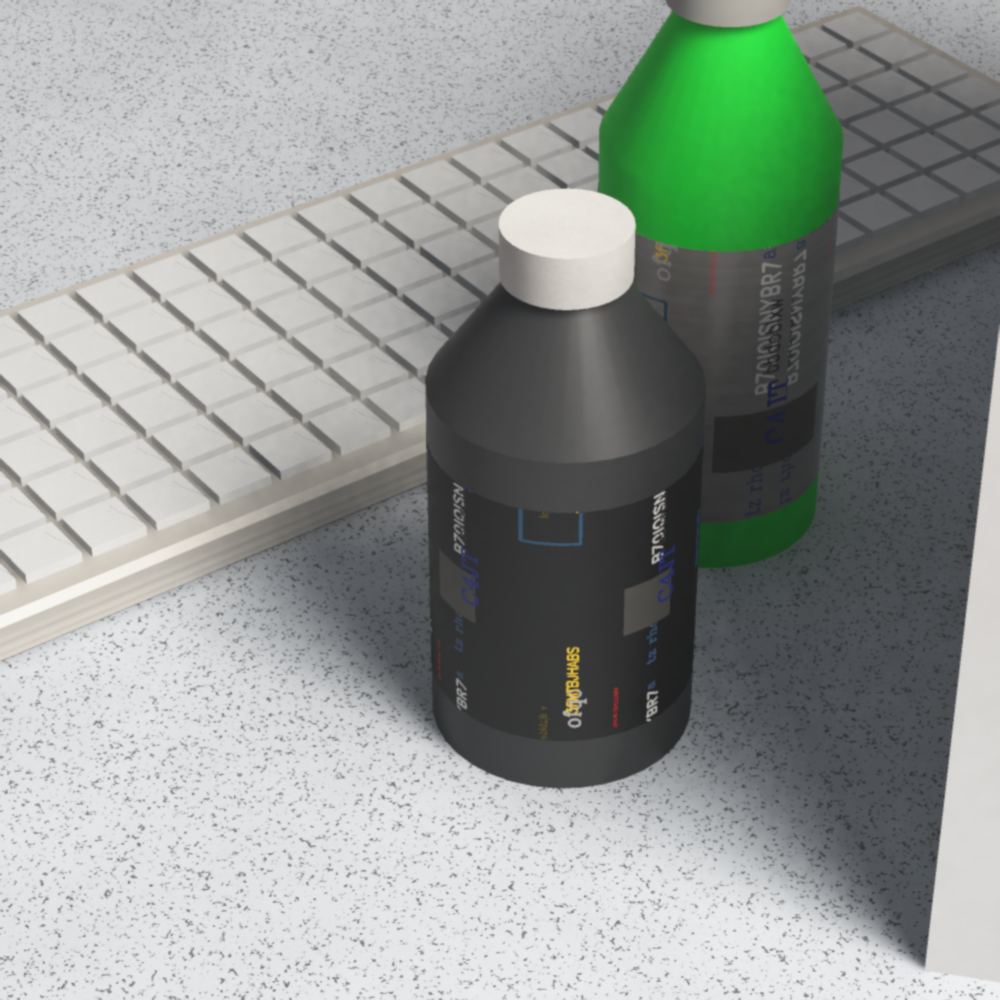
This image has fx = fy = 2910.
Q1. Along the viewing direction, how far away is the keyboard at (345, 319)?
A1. ~836 millimeters

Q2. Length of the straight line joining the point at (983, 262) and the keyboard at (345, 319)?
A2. ~199 millimeters

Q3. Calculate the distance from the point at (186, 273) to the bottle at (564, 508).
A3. ~241 millimeters

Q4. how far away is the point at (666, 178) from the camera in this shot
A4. ~699 millimeters

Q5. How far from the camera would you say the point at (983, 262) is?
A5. ~886 millimeters

